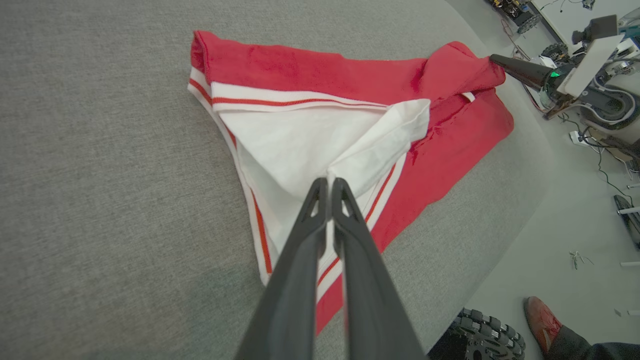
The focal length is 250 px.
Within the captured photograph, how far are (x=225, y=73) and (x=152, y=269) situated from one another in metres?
0.125

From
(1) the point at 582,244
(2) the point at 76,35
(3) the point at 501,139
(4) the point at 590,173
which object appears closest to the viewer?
(2) the point at 76,35

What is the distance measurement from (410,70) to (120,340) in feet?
1.094

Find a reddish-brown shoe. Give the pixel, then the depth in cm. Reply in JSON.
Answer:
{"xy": [542, 318], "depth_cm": 74.9}

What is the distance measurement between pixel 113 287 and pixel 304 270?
0.409 feet

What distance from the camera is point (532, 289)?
874mm

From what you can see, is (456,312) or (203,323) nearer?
(203,323)

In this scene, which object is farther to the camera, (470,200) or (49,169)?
(470,200)

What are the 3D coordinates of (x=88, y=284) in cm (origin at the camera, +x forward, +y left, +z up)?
(12.0, 12.0, -5.8)

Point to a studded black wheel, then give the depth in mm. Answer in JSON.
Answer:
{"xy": [480, 327], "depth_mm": 471}

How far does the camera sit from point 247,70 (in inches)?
6.51

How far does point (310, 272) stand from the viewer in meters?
0.067

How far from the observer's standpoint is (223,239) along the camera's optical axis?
0.155 meters

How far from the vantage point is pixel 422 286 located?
0.726 ft

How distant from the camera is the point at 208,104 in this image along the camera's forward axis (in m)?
0.177

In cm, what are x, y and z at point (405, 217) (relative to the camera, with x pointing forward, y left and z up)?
(21.1, -7.4, -3.9)

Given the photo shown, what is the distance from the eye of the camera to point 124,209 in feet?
0.450

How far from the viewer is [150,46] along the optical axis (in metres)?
0.179

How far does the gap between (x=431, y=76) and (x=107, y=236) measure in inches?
13.14
